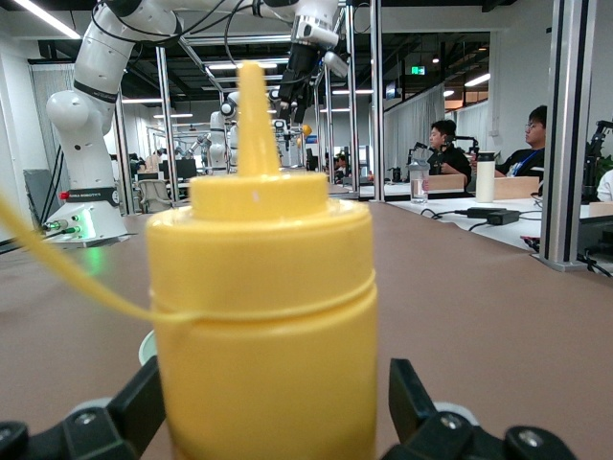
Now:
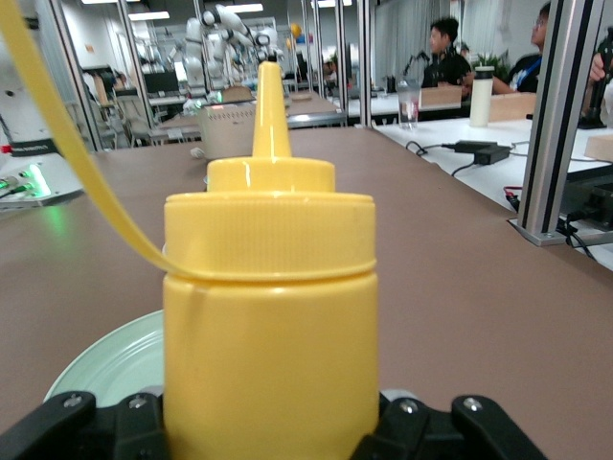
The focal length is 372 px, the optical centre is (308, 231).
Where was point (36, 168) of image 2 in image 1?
[88, 212]
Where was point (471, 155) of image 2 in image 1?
[484, 219]
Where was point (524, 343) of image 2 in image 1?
[568, 327]
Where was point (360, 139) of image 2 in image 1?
[375, 208]
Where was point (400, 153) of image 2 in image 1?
[416, 217]
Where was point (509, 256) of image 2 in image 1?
[537, 277]
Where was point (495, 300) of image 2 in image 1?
[533, 302]
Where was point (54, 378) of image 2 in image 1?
[132, 347]
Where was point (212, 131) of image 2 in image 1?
hidden
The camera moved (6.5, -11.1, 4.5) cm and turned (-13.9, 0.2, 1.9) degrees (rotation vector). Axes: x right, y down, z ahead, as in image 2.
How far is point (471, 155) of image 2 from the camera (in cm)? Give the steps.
Same point in image 1: (484, 219)
Lens distortion: small
Without the rotation = (484, 219) rotated by (13.9, -0.2, -1.9) degrees = (487, 120)
Parallax in y = 120 − 155 = -35 px
Pixels from centre = 120 − 231 = -111 px
Depth = (focal length × move down − pixels from centre × move ahead) / parallax = (372 × (-11.1) − (-111) × 4.5) / (-35) = (-4129.2 − (-499.5)) / (-35) = -3629.7 / (-35) = 103.7 cm
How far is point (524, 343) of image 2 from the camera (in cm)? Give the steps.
Same point in image 1: (568, 327)
Lens distortion: small
Without the rotation = (568, 327) rotated by (13.9, -0.2, -1.9) degrees = (560, 226)
Parallax in y = 226 − 343 = -117 px
Pixels from centre = 226 − 231 = -5 px
Depth = (focal length × move down − pixels from centre × move ahead) / parallax = (372 × (-11.1) − (-5) × 4.5) / (-117) = (-4129.2 − (-22.5)) / (-117) = -4106.7 / (-117) = 35.1 cm
